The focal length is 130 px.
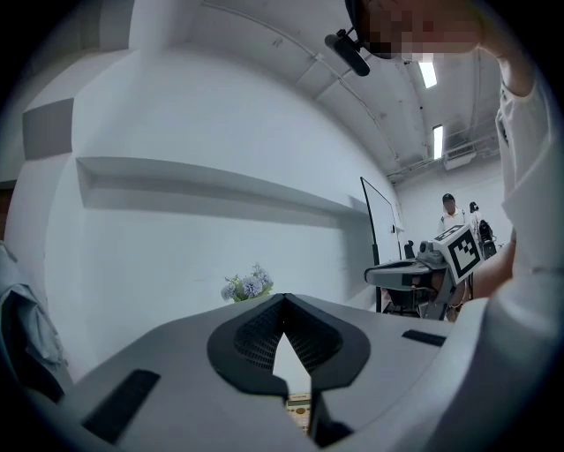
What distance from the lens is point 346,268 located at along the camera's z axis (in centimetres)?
115.3

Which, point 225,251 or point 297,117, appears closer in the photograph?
point 225,251

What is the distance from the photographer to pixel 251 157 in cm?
59.6

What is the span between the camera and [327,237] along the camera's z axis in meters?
1.071

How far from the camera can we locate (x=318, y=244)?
978mm

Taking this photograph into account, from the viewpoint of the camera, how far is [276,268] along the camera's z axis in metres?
0.728

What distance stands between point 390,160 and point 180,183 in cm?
433.1

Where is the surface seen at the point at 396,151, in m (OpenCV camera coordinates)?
(3.009, -1.959, 2.569)

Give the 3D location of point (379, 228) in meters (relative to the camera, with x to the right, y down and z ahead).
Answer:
(0.859, 0.020, 1.028)

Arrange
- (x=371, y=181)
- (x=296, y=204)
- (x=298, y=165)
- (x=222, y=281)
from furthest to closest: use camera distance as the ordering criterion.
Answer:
(x=371, y=181), (x=296, y=204), (x=298, y=165), (x=222, y=281)

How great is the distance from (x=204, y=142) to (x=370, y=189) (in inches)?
53.26

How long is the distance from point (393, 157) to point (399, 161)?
333 mm

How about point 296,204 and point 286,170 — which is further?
point 296,204

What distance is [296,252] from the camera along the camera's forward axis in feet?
2.745

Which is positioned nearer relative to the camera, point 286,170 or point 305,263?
point 286,170

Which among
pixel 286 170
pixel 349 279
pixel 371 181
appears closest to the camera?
pixel 286 170

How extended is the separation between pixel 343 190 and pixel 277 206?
66.4 centimetres

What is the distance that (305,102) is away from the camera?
4.021 feet

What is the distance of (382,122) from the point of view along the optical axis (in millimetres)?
1874

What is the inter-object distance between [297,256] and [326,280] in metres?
0.346

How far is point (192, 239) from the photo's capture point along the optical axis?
1.698 ft

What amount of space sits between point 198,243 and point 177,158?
358mm

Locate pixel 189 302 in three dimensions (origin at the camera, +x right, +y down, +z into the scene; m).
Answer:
(-0.386, 0.320, 0.446)
